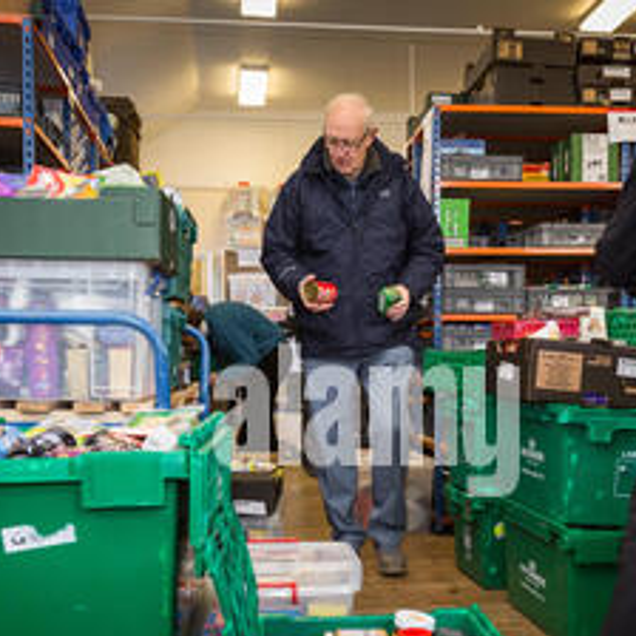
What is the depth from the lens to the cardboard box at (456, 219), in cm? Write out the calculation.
Opposite edges: (454, 197), (453, 247)
Real size across the line of sight ≈ 26.3 cm
Apparent size = √((454 − 453)² + (247 − 197)²) = 50 px
Focal length ≈ 920 px
Distance = focal length × real size / apparent size = 920 × 26.3 / 50 = 483.9 cm
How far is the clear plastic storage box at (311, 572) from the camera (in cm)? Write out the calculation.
Opposite edges: (253, 572), (362, 579)
Real size across the line of sight ≈ 26.1 cm
Apparent size = √((362 − 253)² + (579 − 572)²) = 109 px
Distance = focal length × real size / apparent size = 920 × 26.1 / 109 = 220.3 cm
